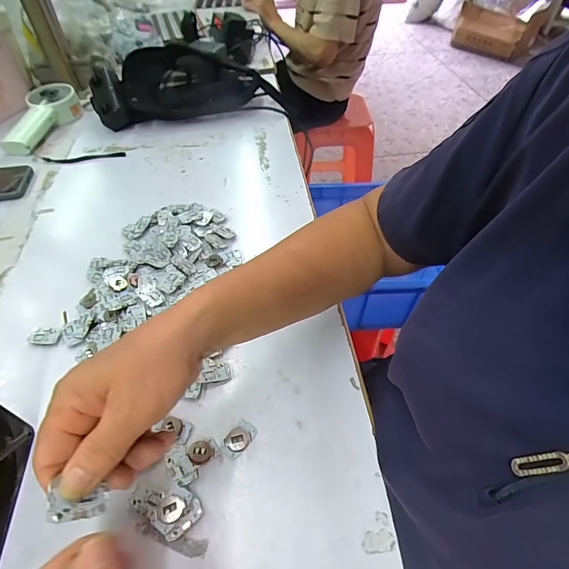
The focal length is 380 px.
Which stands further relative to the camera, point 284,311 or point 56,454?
point 284,311

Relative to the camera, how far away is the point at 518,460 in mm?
186

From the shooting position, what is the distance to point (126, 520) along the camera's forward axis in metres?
0.276

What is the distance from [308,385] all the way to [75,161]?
0.513 meters

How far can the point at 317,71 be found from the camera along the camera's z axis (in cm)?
115.7

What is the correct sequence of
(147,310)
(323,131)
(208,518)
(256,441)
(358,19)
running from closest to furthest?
(208,518), (256,441), (147,310), (358,19), (323,131)

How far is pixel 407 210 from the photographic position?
11.52 inches

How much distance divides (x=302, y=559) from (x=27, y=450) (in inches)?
9.24

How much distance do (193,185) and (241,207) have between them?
8.8cm

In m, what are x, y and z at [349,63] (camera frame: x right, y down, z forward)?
(0.201, -0.683, 1.167)

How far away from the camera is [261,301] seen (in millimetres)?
277

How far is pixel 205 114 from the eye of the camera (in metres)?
0.674

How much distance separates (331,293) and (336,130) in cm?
111.5

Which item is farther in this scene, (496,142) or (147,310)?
(147,310)

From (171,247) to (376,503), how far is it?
0.329 meters

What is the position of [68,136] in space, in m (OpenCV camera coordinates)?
(-0.362, -0.248, 0.633)

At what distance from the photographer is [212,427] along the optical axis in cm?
32.0

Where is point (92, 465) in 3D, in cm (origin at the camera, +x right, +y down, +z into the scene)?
(-10.5, 10.0, 20.8)

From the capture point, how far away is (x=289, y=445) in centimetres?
31.0

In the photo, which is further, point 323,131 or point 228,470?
point 323,131

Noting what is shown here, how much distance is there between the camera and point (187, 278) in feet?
1.349

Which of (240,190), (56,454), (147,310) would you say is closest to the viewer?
(56,454)

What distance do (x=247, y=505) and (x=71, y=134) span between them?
64.0 centimetres
